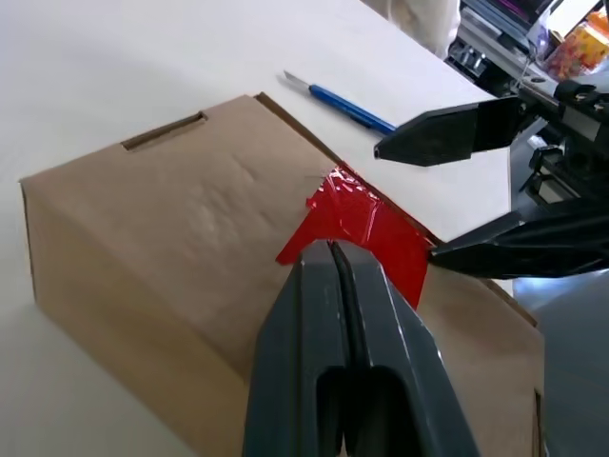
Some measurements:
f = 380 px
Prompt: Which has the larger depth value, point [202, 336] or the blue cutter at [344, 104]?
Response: blue cutter at [344, 104]

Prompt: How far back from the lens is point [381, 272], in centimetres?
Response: 8.2

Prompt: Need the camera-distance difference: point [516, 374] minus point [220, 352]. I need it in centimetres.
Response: 4.2

